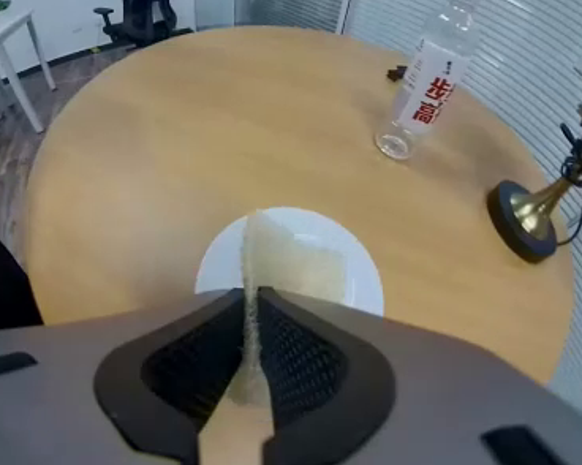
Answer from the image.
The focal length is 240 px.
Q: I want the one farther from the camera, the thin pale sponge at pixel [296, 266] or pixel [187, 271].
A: Of the thin pale sponge at pixel [296, 266] and pixel [187, 271], the one sitting further away is pixel [187, 271].
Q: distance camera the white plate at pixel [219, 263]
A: Judging by eye, the white plate at pixel [219, 263] is 20.1 cm from the camera.
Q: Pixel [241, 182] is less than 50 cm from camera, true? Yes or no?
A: yes
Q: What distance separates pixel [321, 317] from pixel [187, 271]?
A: Taking depth into account, pixel [321, 317] and pixel [187, 271] are 14.9 cm apart.
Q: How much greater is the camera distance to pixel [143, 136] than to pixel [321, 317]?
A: Behind pixel [321, 317], at a greater camera distance, sits pixel [143, 136], by 17.5 cm.
